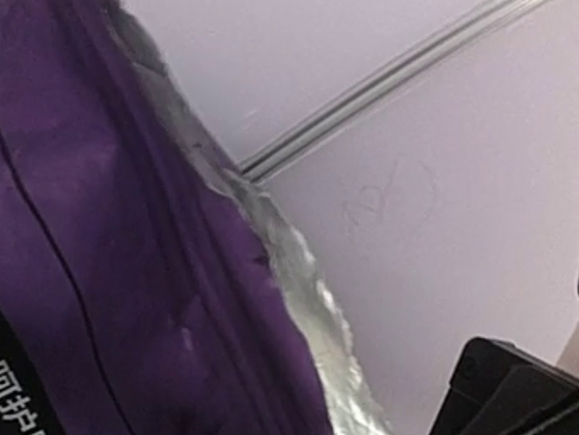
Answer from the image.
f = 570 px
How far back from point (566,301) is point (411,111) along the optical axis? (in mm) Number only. 158
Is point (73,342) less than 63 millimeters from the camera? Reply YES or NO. NO.
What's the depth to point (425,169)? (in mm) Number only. 771
